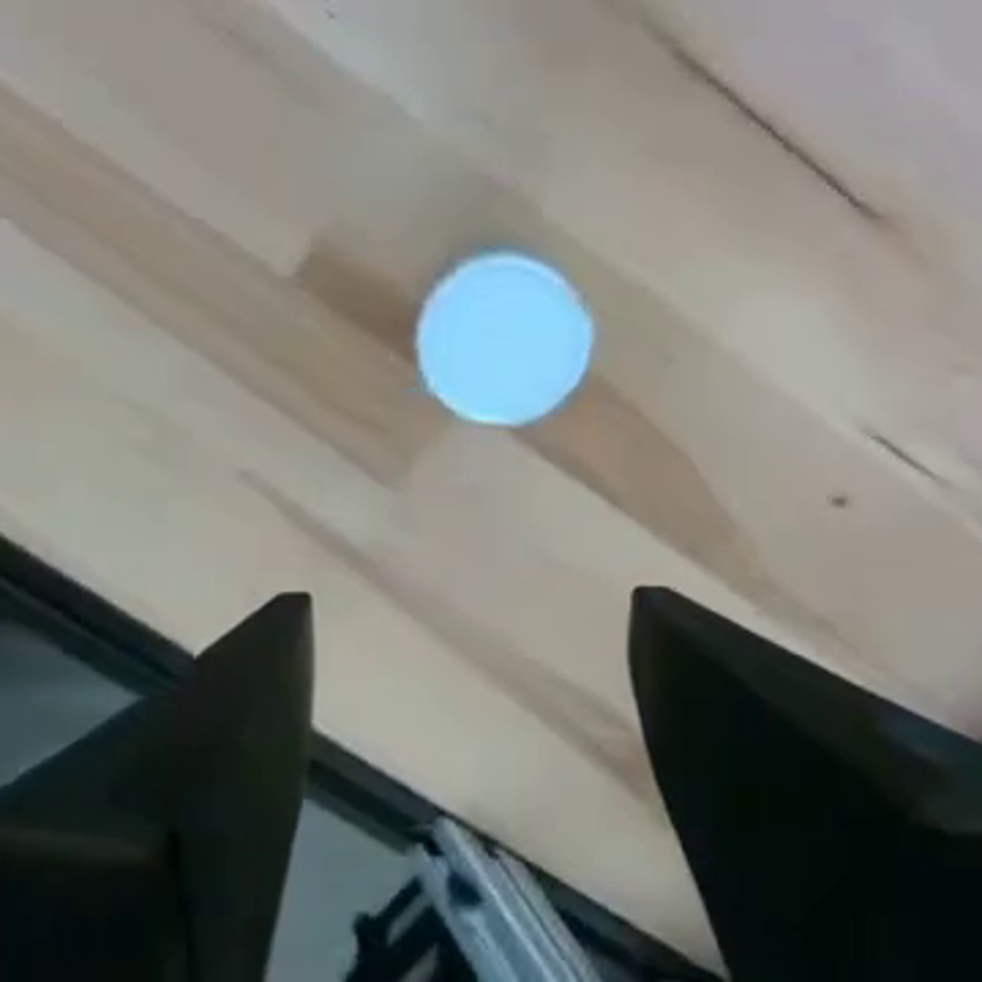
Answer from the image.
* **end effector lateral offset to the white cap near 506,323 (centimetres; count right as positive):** +0.5
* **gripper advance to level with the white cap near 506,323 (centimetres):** 4.4
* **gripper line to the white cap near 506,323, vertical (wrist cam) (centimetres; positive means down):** -3.0
